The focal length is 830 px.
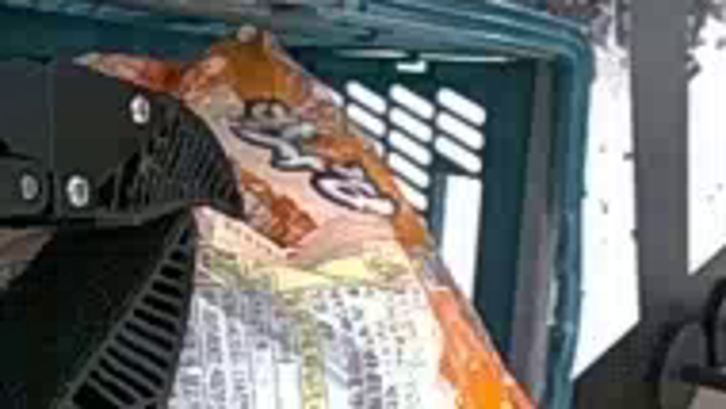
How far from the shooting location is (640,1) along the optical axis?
6.643ft

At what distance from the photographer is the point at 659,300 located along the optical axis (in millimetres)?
2370

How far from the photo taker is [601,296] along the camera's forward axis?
2.118 m

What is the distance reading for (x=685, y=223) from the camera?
7.916ft

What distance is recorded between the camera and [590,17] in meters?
1.885

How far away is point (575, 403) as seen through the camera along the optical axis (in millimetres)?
2110

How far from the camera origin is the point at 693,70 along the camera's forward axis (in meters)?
2.291

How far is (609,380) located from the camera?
7.317 feet
